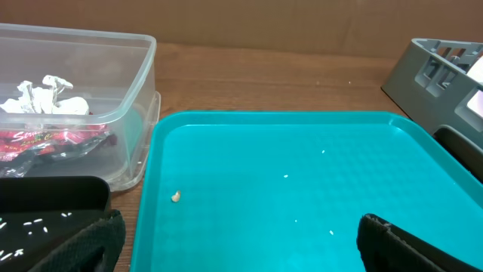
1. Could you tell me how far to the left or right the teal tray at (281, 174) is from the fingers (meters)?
Approximately 0.048 m to the right.
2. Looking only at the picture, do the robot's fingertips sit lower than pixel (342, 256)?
No.
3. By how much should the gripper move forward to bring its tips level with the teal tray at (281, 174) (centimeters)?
18.2 cm.
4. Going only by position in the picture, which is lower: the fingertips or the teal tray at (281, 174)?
In the picture, the fingertips appear lower than the teal tray at (281, 174).
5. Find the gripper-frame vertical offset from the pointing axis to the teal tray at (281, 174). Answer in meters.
It's 0.104 m down in the gripper's frame.
